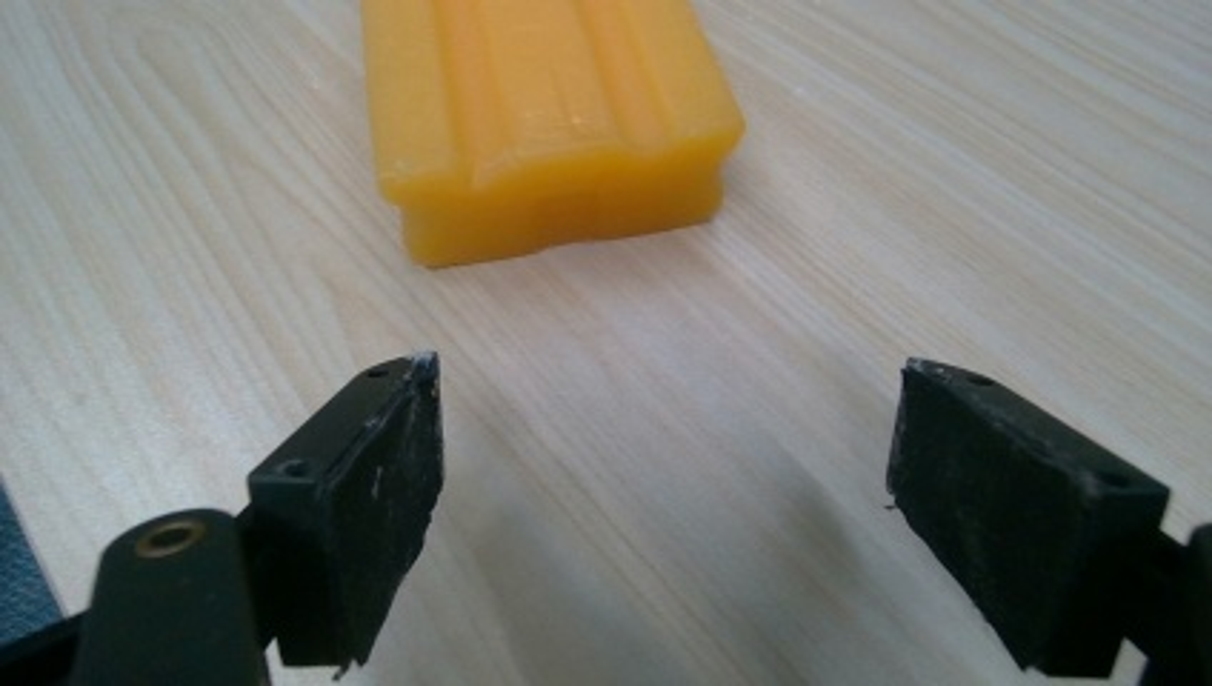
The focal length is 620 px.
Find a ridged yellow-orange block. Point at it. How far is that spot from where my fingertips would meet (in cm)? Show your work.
Where the fingertips would meet: at (654, 378), depth ~ 11.2 cm
Ridged yellow-orange block: at (558, 124), depth ~ 11.9 cm
Ahead = object depth - fingertip depth = 11.9 - 11.2 = 0.7 cm
Right of the fingertips ~ -1.8 cm
Down from the fingertips ~ -4.8 cm
Total distance = sqrt(ahead**2 + right**2 + down**2) = sqrt(0.7**2 + (-1.8)**2 + (-4.8)**2) = 5.2 cm
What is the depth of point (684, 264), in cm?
14.3
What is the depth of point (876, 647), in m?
0.109
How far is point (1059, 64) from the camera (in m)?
0.173
